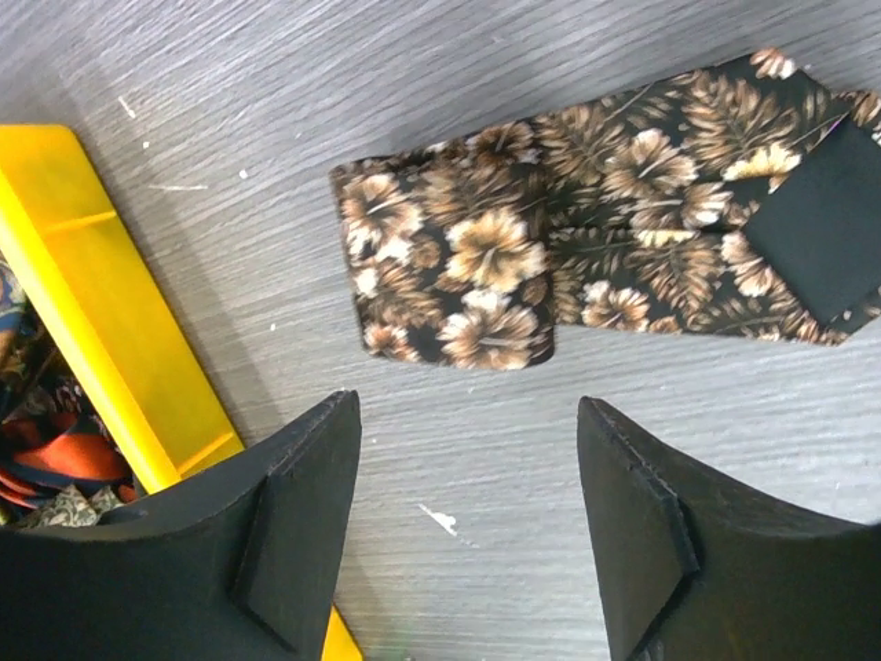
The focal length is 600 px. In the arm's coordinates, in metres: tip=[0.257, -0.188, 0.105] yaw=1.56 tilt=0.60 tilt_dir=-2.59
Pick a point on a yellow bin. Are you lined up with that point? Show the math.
Yellow bin: pixel (19, 165)
Spot straight below the gripper: (512, 348)
Gap right in the image ≈ -0.227 m
Gap up in the image ≈ 0.047 m
Image right, in the arm's axes = (cos(yaw), sin(yaw)) = (cos(1.56), sin(1.56)) = (0.011, 1.000)
Image up, in the arm's axes = (-sin(yaw), cos(yaw)) = (-1.000, 0.011)
Move = gap right × image right + gap up × image up = -0.227 × (0.011, 1.000) + 0.047 × (-1.000, 0.011) = (-0.049, -0.226) m
Target = tip + move = (0.257, -0.188) + (-0.049, -0.226) = (0.208, -0.414) m
Distance to move = √((-0.049)² + (-0.226)²) = 0.231 m
Lined up (within 0.02 m)? 0.231 ≥ 0.02, so no
